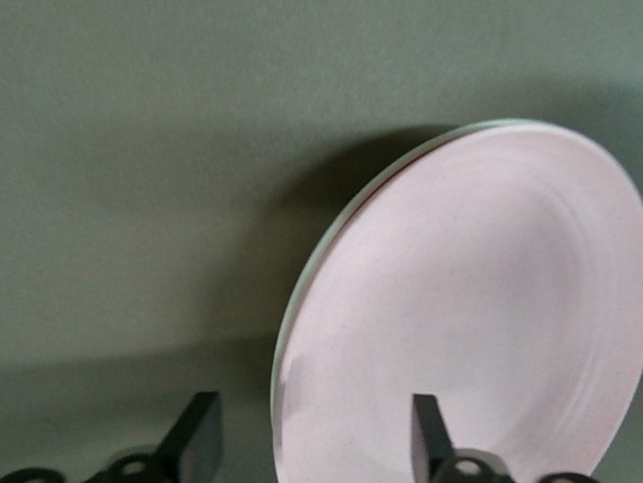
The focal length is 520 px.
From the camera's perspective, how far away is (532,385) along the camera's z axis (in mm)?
243

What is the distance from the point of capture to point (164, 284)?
18.1 cm

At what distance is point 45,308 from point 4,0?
0.296 ft

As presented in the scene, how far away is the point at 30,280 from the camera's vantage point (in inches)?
6.51

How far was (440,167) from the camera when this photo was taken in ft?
0.618

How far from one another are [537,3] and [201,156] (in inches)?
5.99

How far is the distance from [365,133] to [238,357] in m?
0.097

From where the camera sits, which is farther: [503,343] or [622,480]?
[622,480]

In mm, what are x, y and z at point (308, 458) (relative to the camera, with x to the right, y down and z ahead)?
(-5, 80, 193)

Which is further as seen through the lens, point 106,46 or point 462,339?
point 462,339

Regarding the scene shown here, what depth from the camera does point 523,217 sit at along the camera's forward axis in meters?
0.215

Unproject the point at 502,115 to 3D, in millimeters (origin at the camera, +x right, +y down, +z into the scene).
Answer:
(77, -54, 218)

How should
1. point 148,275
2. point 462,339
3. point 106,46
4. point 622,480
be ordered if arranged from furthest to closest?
1. point 622,480
2. point 462,339
3. point 148,275
4. point 106,46

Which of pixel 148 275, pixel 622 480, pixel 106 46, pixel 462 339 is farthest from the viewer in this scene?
pixel 622 480

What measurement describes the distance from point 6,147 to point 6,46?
2.8 cm

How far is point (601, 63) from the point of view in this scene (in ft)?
0.762

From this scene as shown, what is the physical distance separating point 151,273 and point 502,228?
138 mm

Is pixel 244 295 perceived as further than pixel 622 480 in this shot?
No

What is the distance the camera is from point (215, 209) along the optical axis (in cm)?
18.2

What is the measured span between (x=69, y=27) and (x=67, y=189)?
47mm

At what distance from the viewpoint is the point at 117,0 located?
0.156m

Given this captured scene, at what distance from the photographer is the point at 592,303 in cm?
24.0

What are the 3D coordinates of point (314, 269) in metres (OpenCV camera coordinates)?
(-0.002, 0.009, 0.175)
